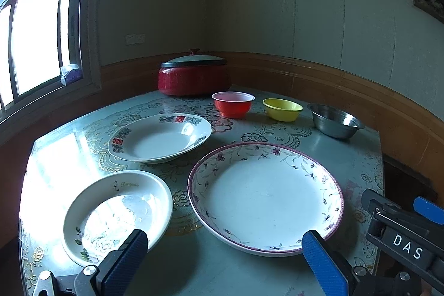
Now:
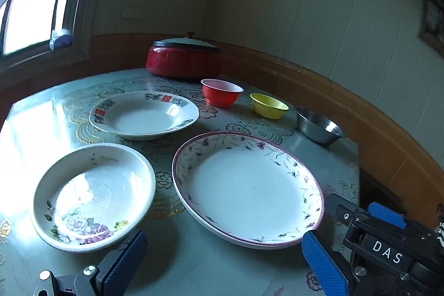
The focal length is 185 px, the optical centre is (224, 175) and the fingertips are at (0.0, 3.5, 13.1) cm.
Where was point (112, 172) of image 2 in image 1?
[134, 197]
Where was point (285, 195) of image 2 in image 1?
[303, 198]
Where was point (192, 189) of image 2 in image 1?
[209, 205]
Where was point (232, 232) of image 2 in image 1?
[249, 243]
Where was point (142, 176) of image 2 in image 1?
[160, 197]
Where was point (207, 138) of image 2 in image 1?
[222, 152]
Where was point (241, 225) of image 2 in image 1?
[258, 234]
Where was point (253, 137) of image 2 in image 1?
[267, 144]
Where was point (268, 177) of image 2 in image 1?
[285, 182]
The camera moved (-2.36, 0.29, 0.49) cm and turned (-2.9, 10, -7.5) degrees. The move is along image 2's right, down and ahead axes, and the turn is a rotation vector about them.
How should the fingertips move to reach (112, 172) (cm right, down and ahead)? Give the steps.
In image 1: (134, 197)
Lens distortion: too large to triangulate
Depth ≈ 20.2 cm
Right of the camera ≈ -14.0 cm
Down from the camera ≈ -0.4 cm
Offset = (right, down, depth) - fingertips = (-14.0, -0.4, 20.2) - (0.0, 3.5, 13.1) = (-14.0, -3.9, 7.1) cm
Between the fingers? no
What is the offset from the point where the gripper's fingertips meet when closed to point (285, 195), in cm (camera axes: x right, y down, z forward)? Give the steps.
In image 1: (303, 198)
Lens distortion: too large to triangulate
Depth ≈ 25.2 cm
Right of the camera ≈ 8.7 cm
Down from the camera ≈ 2.8 cm
Offset = (right, down, depth) - fingertips = (8.7, 2.8, 25.2) - (0.0, 3.5, 13.1) = (8.7, -0.7, 12.1) cm
Between the fingers? no
